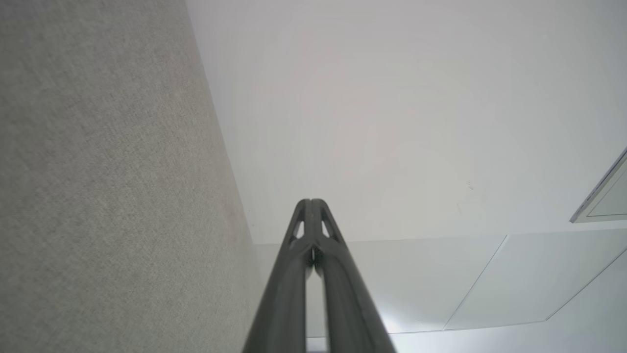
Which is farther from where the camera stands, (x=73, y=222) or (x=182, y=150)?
(x=182, y=150)

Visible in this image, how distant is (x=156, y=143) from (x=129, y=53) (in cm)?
7.4

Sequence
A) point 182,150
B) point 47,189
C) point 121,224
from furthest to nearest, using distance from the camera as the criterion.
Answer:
point 182,150
point 121,224
point 47,189

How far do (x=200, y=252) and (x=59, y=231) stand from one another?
5.87 inches

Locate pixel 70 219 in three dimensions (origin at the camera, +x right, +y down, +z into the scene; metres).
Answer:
(-0.140, 0.030, 0.134)

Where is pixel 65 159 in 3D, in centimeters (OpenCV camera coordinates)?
(-14.2, -0.6, 13.3)

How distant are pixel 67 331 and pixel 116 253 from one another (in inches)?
1.97

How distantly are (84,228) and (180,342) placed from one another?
6.00 inches

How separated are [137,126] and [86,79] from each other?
0.048 meters

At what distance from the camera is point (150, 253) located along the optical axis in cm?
19.6

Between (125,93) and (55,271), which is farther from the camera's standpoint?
(125,93)

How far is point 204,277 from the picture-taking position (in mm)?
271

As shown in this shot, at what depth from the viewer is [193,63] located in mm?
284

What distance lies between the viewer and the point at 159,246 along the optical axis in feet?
0.675

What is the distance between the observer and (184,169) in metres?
0.249

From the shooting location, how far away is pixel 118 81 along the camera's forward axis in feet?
0.563

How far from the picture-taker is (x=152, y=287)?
0.194 m

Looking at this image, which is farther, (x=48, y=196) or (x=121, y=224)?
(x=121, y=224)

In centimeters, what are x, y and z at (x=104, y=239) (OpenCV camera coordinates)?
(-13.7, 4.7, 15.5)

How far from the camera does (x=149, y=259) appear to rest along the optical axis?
195 mm

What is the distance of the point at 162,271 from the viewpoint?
208 millimetres

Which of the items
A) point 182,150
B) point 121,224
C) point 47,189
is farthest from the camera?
point 182,150

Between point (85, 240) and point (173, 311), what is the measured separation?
115 millimetres
